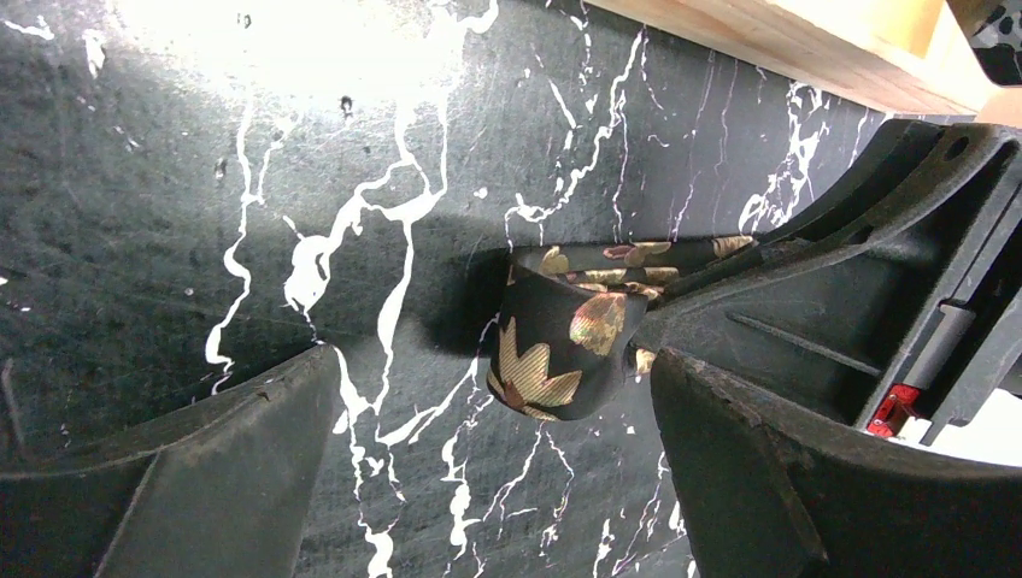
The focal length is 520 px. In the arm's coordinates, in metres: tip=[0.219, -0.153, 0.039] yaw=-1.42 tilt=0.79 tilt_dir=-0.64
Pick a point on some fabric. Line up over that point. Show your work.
Fabric: pixel (591, 300)
Spot straight below the gripper: (444, 324)
Offset right in the image ≈ 0.022 m
Offset up in the image ≈ 0.017 m
Image right, in the arm's axes = (cos(yaw), sin(yaw)) = (cos(-1.42), sin(-1.42)) = (0.150, -0.989)
Image up, in the arm's axes = (-sin(yaw), cos(yaw)) = (0.989, 0.150)
Move = offset right × image right + offset up × image up = 0.022 × (0.150, -0.989) + 0.017 × (0.989, 0.150) = (0.020, -0.019) m
New position = tip + move = (0.219, -0.153) + (0.020, -0.019) = (0.239, -0.172) m
Distance to move = √(0.020² + (-0.019)²) = 0.028 m
Lined up before moving (within 0.02 m)? 0.028 ≥ 0.02, so no
